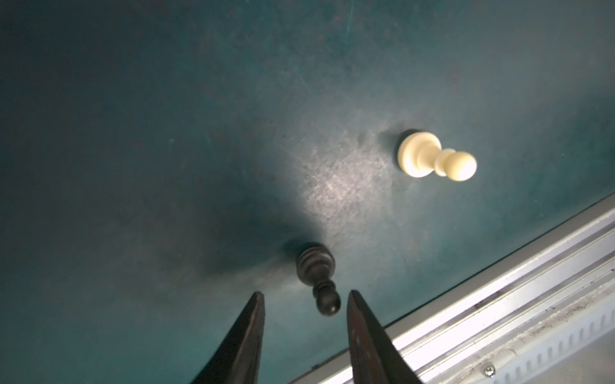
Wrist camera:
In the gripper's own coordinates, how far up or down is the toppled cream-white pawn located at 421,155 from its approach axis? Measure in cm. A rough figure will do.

6 up

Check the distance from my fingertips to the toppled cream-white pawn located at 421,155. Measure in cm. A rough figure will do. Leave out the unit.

8

